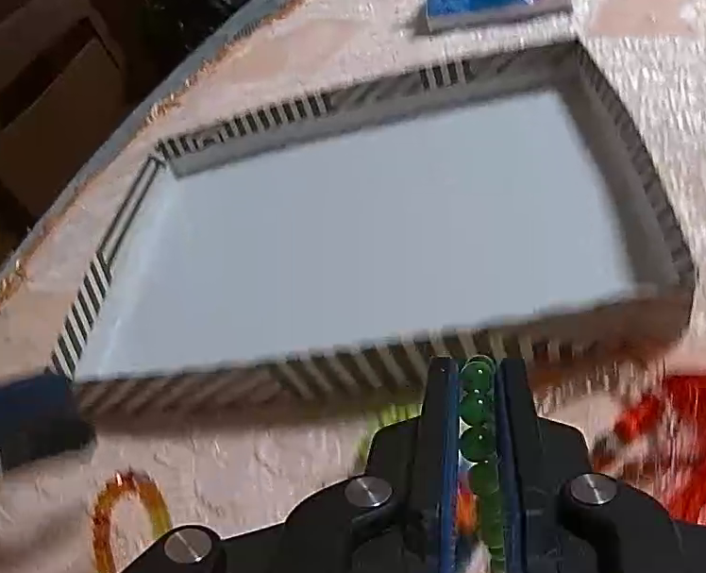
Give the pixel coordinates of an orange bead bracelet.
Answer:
(129, 512)

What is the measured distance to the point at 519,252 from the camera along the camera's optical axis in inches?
11.19

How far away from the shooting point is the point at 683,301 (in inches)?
8.02

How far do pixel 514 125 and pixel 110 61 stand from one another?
2.786 feet

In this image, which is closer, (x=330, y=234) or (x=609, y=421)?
(x=609, y=421)

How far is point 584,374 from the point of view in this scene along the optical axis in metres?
0.228

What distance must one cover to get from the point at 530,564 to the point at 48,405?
0.203 metres

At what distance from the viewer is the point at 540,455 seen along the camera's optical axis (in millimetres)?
91

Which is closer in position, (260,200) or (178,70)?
(260,200)

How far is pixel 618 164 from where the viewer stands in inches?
11.29

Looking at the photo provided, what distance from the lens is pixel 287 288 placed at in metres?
0.326

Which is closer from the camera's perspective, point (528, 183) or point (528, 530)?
point (528, 530)

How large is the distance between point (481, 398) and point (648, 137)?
0.269 meters

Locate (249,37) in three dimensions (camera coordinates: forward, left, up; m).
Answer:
(0.642, 0.132, 0.289)

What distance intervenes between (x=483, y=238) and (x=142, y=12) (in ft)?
2.706

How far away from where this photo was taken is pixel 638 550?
63 mm

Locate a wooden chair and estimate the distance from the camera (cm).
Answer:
[12,95], 80.8 cm

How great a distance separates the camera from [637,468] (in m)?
0.191

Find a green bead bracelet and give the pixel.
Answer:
[479, 409]

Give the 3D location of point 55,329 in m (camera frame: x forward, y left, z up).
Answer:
(0.385, 0.218, -0.035)
